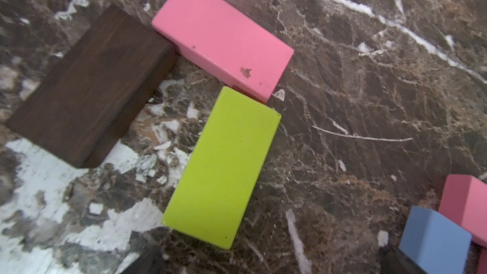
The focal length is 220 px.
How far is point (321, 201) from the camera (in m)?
0.120
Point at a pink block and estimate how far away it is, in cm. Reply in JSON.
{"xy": [224, 37], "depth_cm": 10.3}
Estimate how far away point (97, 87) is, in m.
0.088
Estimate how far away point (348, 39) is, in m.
0.137
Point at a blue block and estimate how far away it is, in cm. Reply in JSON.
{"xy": [436, 242], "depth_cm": 11.5}
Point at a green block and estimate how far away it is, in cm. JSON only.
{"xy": [224, 167], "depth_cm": 9.6}
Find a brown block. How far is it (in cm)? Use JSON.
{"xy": [94, 84], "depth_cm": 8.8}
